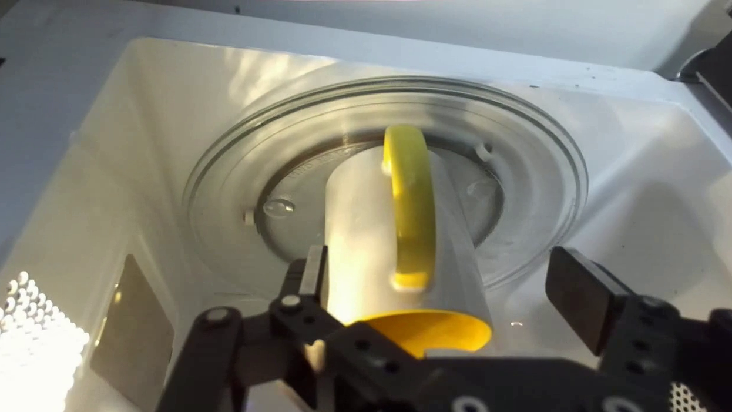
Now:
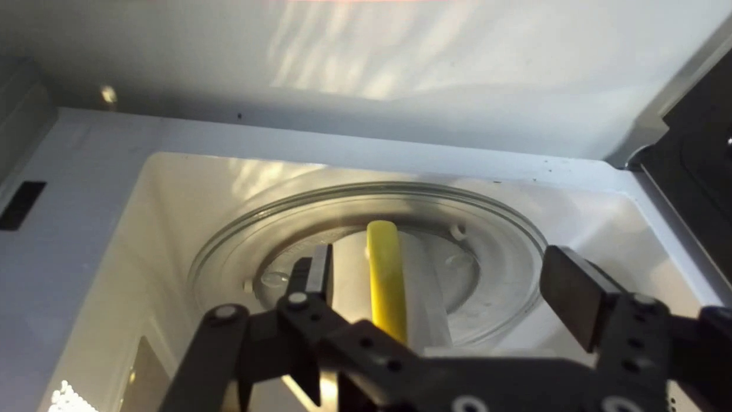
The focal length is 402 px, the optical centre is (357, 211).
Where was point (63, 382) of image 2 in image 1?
[25, 274]
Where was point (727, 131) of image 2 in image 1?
out of view
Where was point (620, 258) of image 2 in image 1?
[666, 179]
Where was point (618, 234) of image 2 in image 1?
[665, 153]
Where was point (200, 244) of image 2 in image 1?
[194, 163]
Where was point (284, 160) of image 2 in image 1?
[289, 52]
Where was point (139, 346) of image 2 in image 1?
[125, 264]
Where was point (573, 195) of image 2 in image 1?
[619, 105]
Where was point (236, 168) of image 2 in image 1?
[233, 62]
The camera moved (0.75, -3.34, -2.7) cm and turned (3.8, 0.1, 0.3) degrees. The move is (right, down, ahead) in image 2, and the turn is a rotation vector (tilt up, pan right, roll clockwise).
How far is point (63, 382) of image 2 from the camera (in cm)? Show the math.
Same point in image 1: (25, 274)
Lens distortion: small
Corrected for the turn = (25, 274) rotated by (-3.8, -0.1, -0.3) degrees = (20, 304)
Disparity in y = 304 − 382 = -78 px
Pixels from centre = 304 − 211 = 93 px
Depth = (focal length × move down − pixels from centre × move ahead) ÷ disparity = (402 × (-3.34) − 93 × (-2.7)) ÷ (-78) = (-1342.68 − (-251.1)) ÷ (-78) = -1091.58 ÷ (-78) = 14.0 cm
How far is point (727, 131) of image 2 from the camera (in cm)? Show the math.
Same point in image 1: out of view, so can't triangulate
Estimated depth ≈ 20.4 cm
